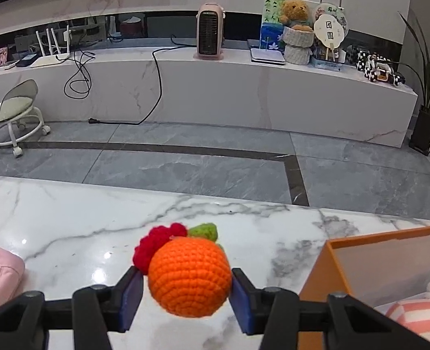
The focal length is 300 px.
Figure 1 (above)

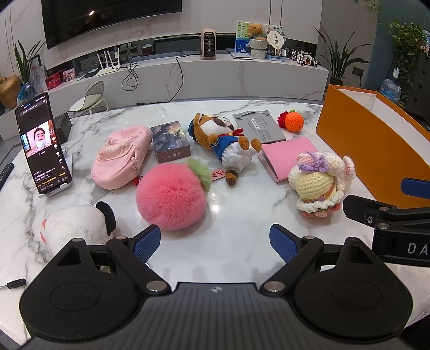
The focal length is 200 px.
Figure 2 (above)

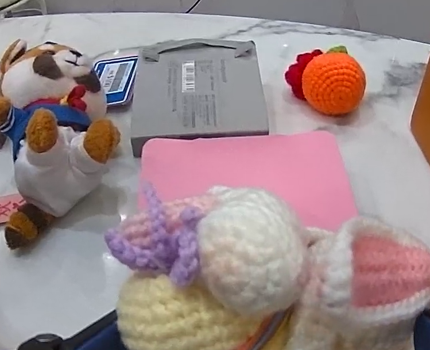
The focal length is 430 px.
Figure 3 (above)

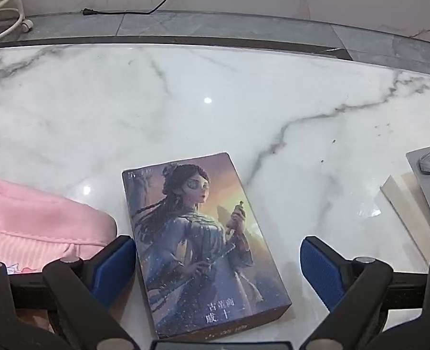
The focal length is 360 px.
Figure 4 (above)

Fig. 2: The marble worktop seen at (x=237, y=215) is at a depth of 258 mm.
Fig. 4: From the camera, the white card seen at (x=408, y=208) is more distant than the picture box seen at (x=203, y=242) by 41 mm.
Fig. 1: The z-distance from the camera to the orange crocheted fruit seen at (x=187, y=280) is 115 mm.
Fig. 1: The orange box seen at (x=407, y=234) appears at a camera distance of 182 mm.
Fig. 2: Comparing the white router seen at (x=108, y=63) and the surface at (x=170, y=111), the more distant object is the white router seen at (x=108, y=63).
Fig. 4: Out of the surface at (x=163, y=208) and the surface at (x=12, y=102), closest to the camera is the surface at (x=163, y=208).
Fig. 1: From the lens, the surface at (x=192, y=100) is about 1316 mm away.
